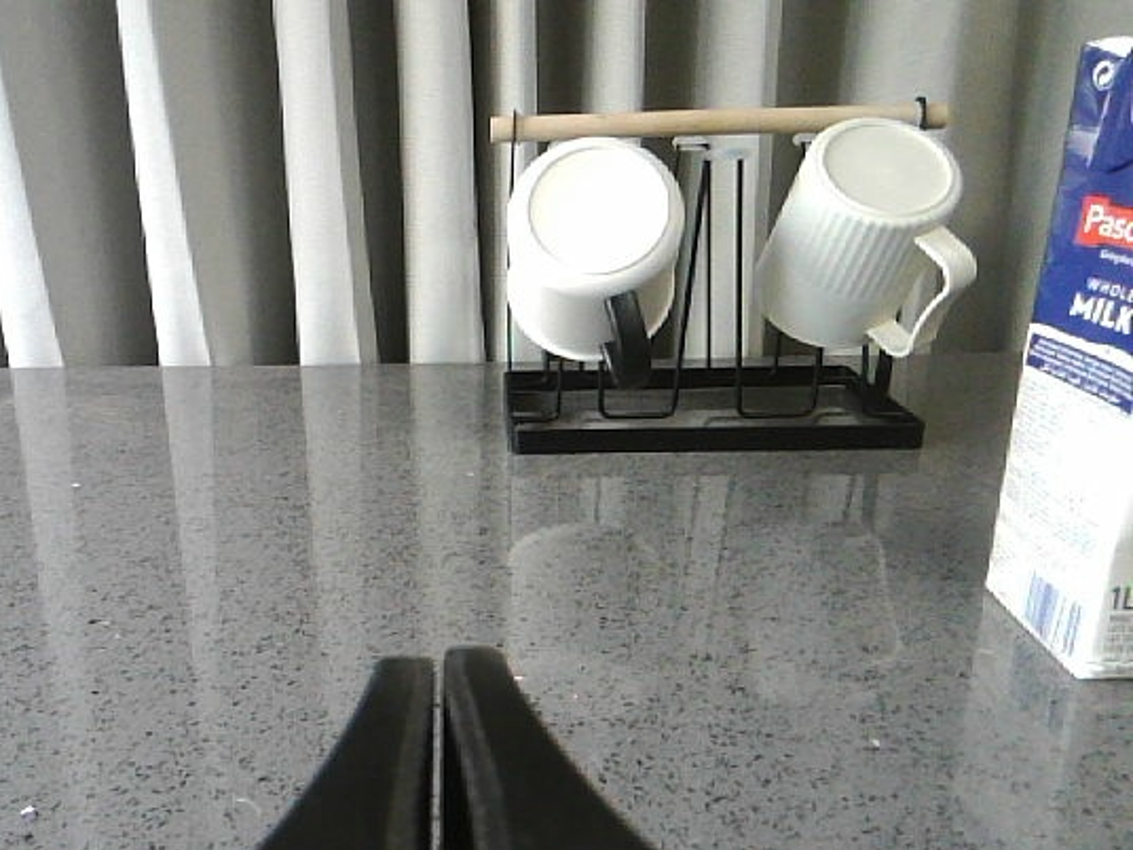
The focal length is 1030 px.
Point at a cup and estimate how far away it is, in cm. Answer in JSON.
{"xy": [859, 231], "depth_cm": 50.5}
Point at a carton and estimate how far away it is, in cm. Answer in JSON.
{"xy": [1060, 569], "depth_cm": 36.2}
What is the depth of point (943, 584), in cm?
41.6
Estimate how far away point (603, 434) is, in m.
0.570
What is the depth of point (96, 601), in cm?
42.2
